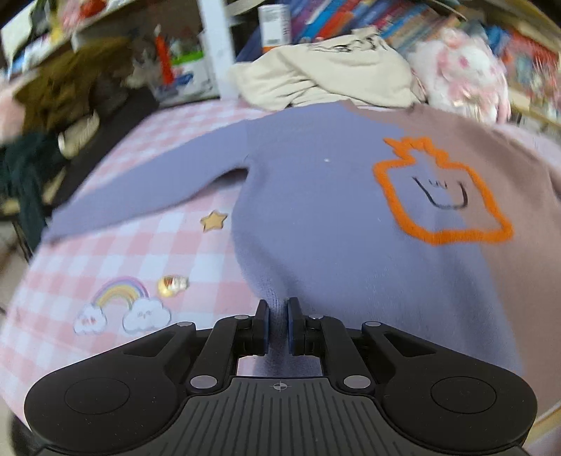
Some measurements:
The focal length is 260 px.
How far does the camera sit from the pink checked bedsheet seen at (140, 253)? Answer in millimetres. 222 mm.
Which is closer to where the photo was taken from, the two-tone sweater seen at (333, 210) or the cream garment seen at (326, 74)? The two-tone sweater.
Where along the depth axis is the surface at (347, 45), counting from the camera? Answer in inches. 15.3 in.
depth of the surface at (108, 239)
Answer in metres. 0.239 m.
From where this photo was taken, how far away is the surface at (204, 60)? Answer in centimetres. 46.1 cm.
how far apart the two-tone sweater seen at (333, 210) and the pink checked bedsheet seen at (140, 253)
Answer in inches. 7.1 in.
